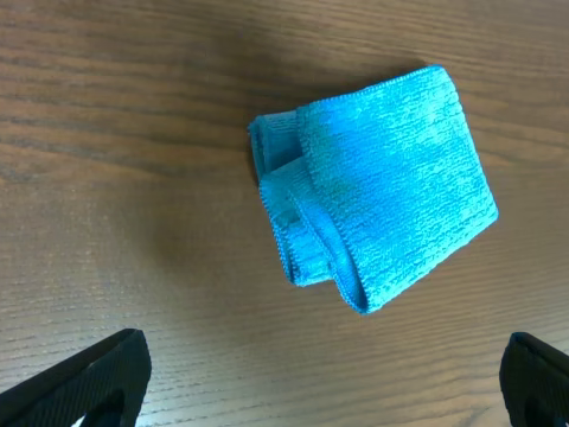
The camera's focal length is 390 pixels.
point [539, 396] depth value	7.4 cm
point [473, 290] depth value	27.5 cm
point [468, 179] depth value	24.1 cm
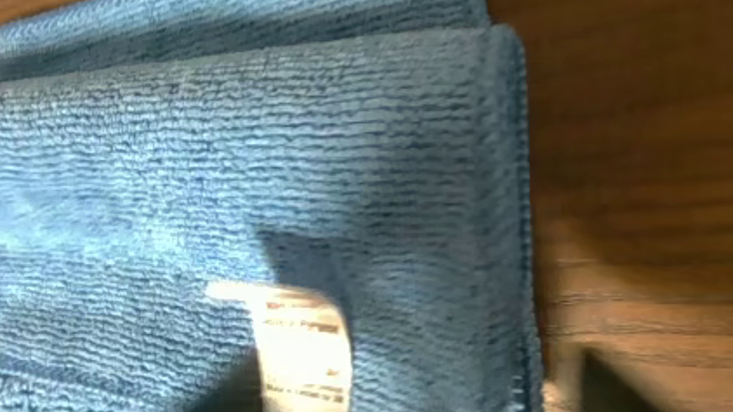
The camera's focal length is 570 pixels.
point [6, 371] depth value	16.5 cm
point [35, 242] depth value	15.1 cm
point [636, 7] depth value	10.2 cm
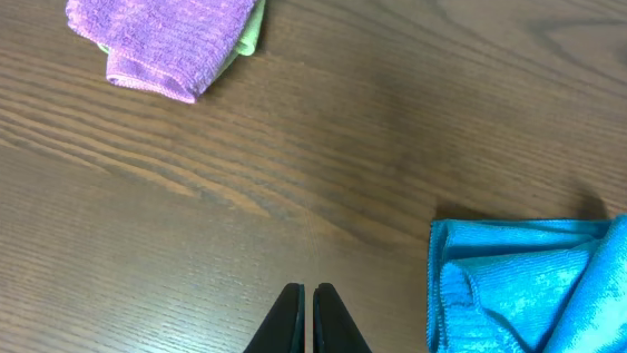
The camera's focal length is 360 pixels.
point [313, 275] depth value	28.4 cm
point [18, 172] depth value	28.4 cm
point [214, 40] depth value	26.5 cm
